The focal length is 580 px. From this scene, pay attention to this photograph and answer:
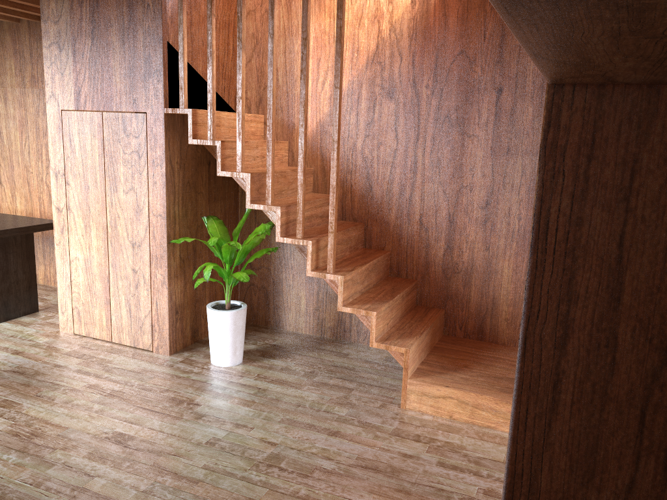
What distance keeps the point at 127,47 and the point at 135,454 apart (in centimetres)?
237

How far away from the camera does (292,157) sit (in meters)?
4.14

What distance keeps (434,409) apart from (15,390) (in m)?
2.33

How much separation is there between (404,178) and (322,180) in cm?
60

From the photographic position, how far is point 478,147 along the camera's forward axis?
362 centimetres

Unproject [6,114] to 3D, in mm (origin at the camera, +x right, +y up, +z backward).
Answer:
(-3019, 1242, -5178)

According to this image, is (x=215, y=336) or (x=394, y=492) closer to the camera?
(x=394, y=492)

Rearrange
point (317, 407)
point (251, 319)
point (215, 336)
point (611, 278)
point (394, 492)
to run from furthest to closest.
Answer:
1. point (251, 319)
2. point (215, 336)
3. point (317, 407)
4. point (394, 492)
5. point (611, 278)

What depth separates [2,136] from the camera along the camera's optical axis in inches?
206

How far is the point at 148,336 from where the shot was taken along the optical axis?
3.86 m

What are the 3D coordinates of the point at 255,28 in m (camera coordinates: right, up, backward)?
(-0.62, 1.58, -4.07)

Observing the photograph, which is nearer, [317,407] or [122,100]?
[317,407]

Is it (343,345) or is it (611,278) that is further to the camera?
(343,345)

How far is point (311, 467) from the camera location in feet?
8.58

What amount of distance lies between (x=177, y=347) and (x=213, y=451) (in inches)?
51.8

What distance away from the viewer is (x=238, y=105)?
131 inches

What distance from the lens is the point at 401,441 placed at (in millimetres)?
2869

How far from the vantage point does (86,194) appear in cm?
386

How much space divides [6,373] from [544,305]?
3816 mm

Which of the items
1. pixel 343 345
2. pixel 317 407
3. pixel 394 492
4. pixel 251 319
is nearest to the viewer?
pixel 394 492

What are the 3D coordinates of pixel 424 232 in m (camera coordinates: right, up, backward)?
(0.54, 0.14, -3.85)

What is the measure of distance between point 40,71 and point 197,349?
290 cm

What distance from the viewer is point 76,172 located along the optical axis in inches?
152
